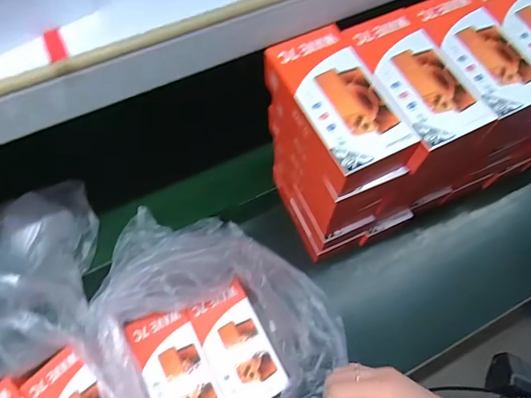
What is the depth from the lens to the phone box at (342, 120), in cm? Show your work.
Opposite edges: (278, 43), (379, 179)
Physical size across the line of sight ≈ 19.7 cm
Apparent size = √((379 - 278)² + (179 - 43)²) = 169 px
Focal length ≈ 390 px
Distance = focal length · physical size / apparent size = 390 · 19.7 / 169 = 45.5 cm
